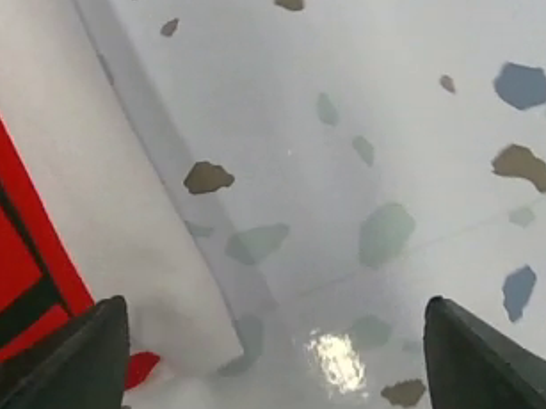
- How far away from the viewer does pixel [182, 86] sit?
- About 17.9 cm.
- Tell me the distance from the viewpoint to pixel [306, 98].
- Depth: 18.2 cm.
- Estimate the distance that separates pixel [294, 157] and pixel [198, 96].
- Close to 2.9 cm.
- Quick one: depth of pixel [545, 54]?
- Depth: 18.5 cm.
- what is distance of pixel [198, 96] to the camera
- It's about 18.0 cm away.
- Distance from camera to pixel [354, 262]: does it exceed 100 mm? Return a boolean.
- True
